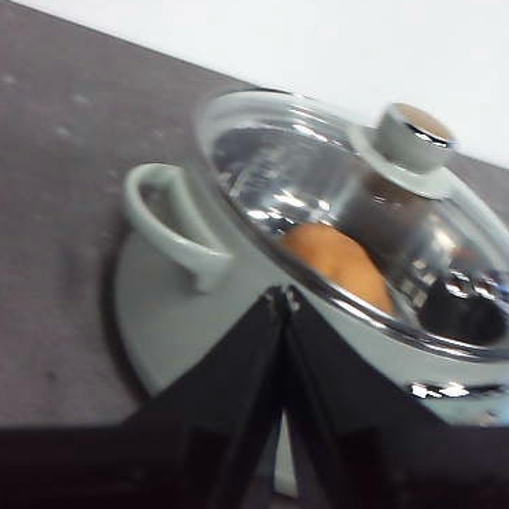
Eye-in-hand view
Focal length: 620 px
Operator: Does the end effector need a leftward or rightward shift to align with the potato seen at (338, 262)?
Robot: Right
Operator: Along the gripper's forward direction, how far do the fingertips have left to the potato seen at (338, 262)?
Robot: About 209mm
